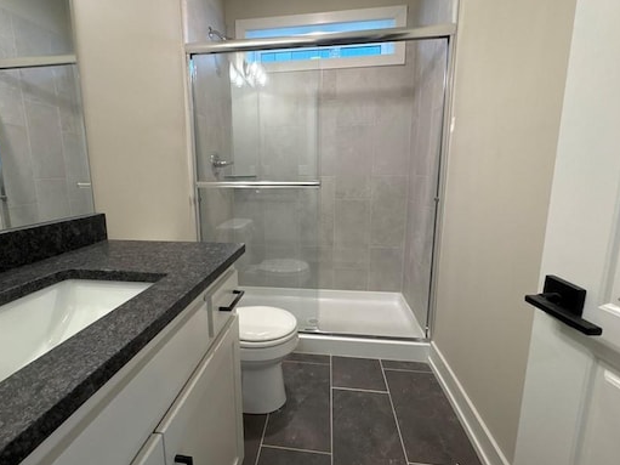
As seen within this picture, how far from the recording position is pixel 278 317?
166 centimetres

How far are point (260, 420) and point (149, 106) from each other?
1.61 m

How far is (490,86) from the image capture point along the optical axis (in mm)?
1350

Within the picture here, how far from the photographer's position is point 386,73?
2.56 meters

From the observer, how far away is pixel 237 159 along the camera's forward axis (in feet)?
7.61

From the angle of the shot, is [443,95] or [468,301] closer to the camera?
[468,301]

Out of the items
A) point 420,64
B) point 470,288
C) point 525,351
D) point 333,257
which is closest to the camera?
point 525,351

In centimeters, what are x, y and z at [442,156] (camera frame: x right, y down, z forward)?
(75, -45, 188)

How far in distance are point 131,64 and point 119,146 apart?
1.25 feet

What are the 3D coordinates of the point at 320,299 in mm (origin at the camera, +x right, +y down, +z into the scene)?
(78, 583, 2795)

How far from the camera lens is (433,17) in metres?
2.05

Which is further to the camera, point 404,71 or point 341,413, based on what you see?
point 404,71

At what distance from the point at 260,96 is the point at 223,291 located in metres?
1.84

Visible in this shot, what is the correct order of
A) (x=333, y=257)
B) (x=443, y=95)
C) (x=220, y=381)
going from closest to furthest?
(x=220, y=381) < (x=443, y=95) < (x=333, y=257)

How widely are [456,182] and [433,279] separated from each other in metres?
0.63

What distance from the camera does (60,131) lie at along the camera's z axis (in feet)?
3.22

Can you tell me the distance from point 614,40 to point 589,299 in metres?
0.48

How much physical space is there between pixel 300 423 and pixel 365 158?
1998 millimetres

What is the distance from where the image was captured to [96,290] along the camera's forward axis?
32.3 inches

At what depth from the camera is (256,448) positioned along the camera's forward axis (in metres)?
1.37

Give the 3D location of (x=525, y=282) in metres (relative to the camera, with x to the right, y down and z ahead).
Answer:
(0.71, 0.16, 1.11)

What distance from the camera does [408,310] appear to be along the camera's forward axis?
2.56 metres

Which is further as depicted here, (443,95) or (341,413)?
(443,95)
